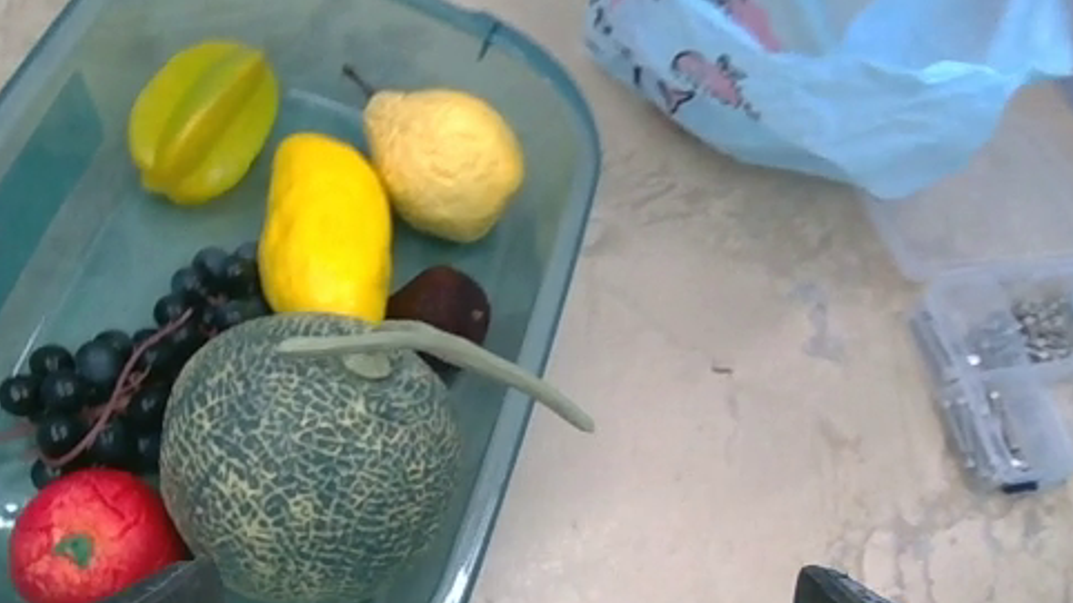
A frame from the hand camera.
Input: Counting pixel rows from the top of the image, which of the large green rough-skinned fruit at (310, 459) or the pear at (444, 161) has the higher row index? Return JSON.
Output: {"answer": "the large green rough-skinned fruit"}
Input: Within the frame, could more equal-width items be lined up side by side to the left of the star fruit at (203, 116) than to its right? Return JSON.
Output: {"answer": "no"}
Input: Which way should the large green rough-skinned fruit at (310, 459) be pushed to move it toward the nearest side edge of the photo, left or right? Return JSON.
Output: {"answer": "left"}
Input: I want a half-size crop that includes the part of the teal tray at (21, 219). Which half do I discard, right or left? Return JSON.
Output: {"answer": "right"}
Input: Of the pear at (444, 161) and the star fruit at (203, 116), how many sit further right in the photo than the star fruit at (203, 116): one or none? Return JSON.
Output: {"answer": "one"}
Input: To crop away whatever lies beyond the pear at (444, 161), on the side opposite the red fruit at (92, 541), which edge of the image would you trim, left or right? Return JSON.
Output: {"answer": "right"}
